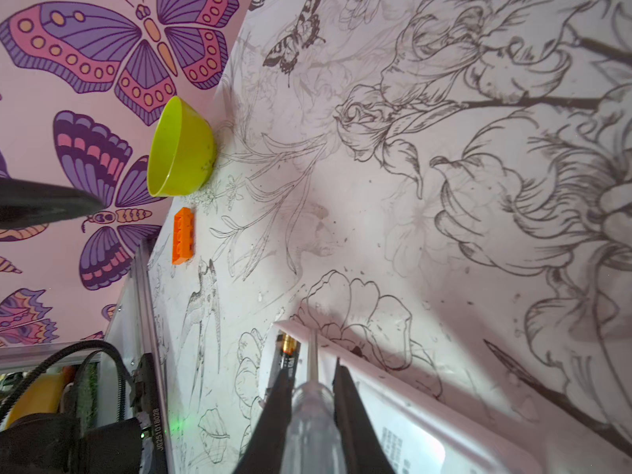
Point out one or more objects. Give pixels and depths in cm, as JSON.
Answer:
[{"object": "white plastic remote", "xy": [403, 435], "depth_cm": 11.3}]

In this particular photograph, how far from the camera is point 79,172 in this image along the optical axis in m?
0.390

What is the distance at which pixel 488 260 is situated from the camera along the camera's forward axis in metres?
0.115

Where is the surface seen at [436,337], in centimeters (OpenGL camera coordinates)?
(5.5, -4.3, -12.6)

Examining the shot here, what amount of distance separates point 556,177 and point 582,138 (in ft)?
0.049

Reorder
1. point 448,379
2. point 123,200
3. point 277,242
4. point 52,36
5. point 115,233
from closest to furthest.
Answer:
point 448,379
point 277,242
point 52,36
point 123,200
point 115,233

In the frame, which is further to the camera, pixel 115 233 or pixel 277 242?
pixel 115 233

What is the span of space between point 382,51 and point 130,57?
1.166ft

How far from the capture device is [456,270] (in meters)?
0.123

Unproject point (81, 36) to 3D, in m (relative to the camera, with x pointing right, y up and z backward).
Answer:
(-0.282, 0.225, -0.310)

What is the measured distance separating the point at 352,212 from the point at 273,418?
0.121m

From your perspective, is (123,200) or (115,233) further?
(115,233)

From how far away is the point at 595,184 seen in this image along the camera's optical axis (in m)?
0.096

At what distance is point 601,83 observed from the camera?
0.098 metres

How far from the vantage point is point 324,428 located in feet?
0.223

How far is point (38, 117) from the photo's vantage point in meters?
0.333

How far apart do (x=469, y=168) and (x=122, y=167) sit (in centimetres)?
48.2

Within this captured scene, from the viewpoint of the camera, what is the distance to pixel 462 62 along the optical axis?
0.133m
